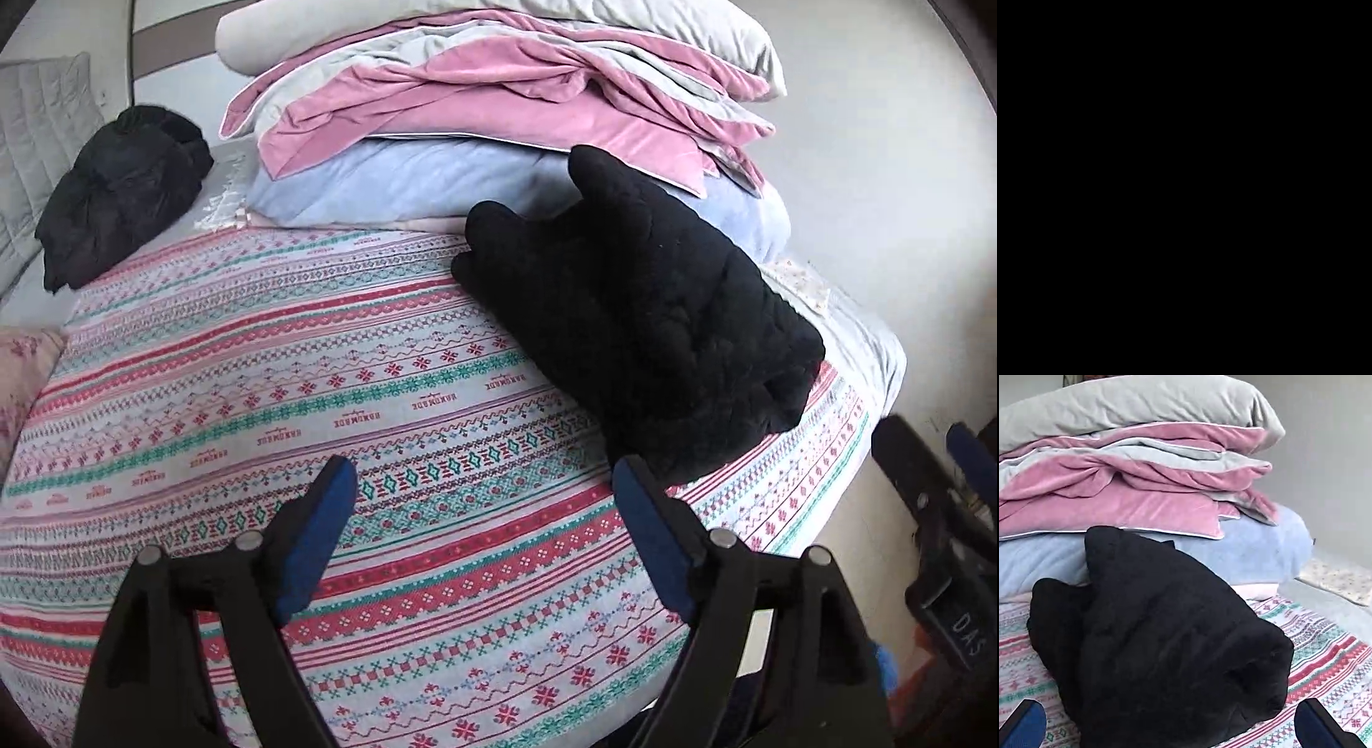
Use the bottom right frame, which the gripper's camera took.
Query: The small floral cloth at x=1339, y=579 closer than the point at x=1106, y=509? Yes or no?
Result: no
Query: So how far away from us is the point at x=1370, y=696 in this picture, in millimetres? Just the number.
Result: 378
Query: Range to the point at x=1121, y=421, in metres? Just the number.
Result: 0.533
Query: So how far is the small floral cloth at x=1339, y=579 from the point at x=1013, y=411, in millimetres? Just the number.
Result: 901
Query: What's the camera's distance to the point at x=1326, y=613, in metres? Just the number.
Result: 0.609
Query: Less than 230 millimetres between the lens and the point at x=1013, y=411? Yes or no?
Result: no
